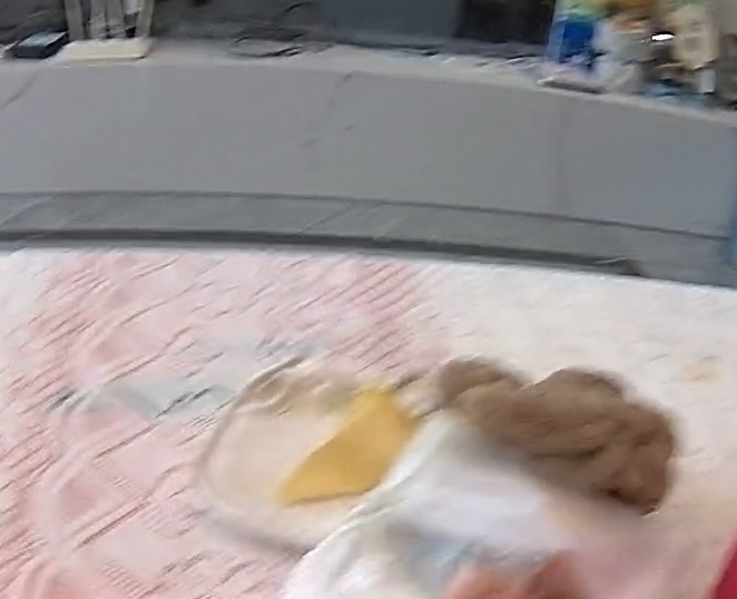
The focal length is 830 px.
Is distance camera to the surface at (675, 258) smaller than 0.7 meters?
No
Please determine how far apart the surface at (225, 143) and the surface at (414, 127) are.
Around 0.40 meters
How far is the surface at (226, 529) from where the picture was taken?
Around 0.39 meters
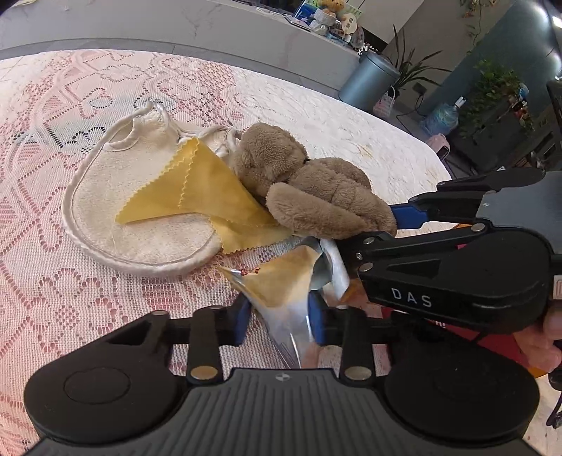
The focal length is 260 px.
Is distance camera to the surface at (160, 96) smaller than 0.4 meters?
Yes
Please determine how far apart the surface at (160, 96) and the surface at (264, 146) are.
Around 0.17 meters
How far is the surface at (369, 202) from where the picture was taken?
Around 0.15 meters
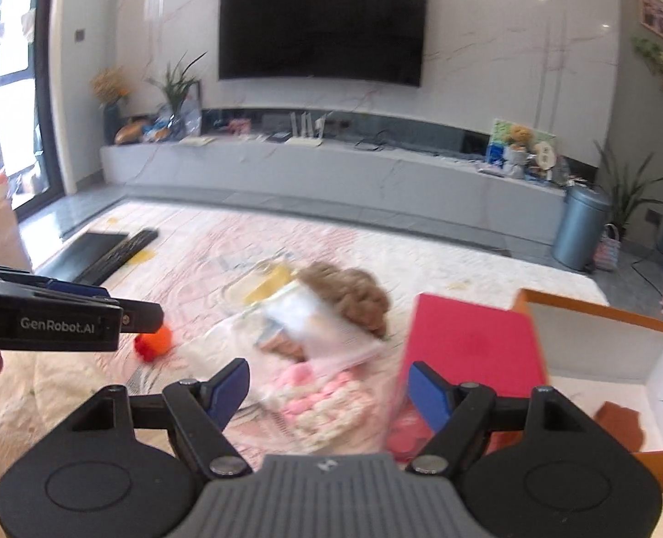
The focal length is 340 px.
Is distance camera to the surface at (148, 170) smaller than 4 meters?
Yes
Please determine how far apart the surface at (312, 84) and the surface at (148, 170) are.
Around 1.23 meters
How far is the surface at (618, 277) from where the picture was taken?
Around 1.41 meters
